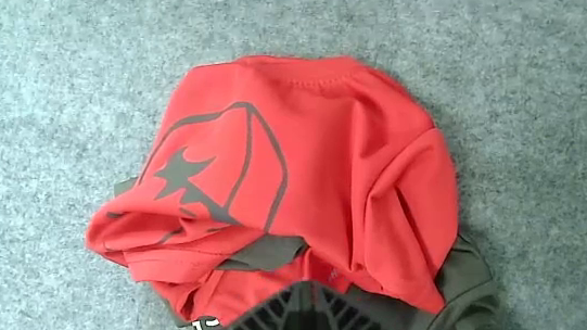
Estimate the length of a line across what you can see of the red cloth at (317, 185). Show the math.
True size ≈ 17.0 cm
Edges: (117, 197), (455, 178)
Size in pixels = sqrt((455 - 117)^2 + (197 - 178)^2) = 339 px
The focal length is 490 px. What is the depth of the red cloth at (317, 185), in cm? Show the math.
Depth = focal length * true size / size in pixels = 490 * 17.0 / 339 = 24.6 cm
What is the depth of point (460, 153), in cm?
29.9
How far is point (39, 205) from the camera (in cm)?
32.7
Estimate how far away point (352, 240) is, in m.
0.244
